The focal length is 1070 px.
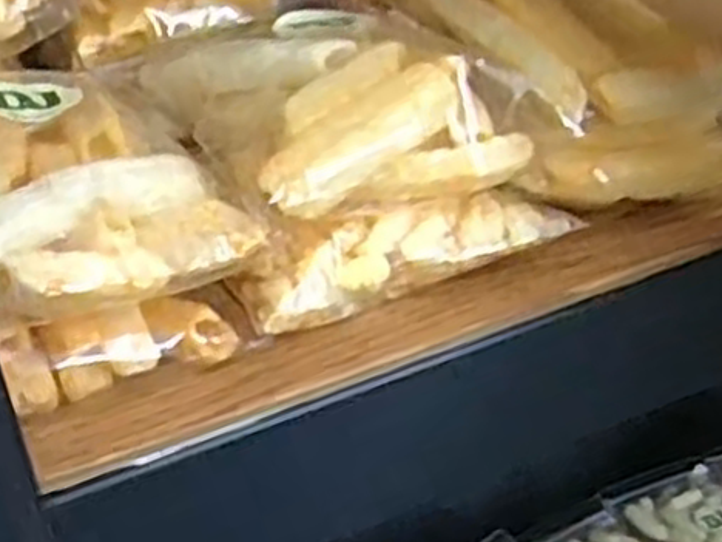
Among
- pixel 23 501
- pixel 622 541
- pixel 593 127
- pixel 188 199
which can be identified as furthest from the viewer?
pixel 622 541

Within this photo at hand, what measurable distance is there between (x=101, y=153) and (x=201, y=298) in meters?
0.044

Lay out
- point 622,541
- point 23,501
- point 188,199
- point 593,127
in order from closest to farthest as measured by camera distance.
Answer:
point 23,501 < point 188,199 < point 593,127 < point 622,541

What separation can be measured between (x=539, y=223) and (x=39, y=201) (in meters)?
0.129

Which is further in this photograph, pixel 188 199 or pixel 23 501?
pixel 188 199

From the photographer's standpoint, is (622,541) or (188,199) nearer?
(188,199)

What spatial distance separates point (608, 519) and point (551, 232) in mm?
597

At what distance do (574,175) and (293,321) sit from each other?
0.092 m

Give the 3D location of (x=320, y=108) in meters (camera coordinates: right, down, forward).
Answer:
(-0.010, -0.039, 0.262)

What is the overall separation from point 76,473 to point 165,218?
2.43 inches

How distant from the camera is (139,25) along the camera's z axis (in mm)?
361

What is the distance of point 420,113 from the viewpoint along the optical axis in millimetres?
265

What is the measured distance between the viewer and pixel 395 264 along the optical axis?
0.900 feet

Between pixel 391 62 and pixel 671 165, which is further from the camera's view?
pixel 671 165

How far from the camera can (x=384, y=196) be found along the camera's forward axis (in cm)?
27.0

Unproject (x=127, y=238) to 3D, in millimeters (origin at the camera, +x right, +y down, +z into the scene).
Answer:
(-53, -7, 240)

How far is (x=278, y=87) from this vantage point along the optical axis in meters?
0.278

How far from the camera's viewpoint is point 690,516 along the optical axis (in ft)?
2.692

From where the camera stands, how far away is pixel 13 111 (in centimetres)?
26.9

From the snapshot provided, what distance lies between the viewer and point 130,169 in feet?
0.821

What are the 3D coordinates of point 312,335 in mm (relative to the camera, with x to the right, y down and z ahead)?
(-13, 17, 276)

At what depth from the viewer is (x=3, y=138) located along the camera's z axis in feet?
0.850

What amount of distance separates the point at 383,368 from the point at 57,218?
87 millimetres
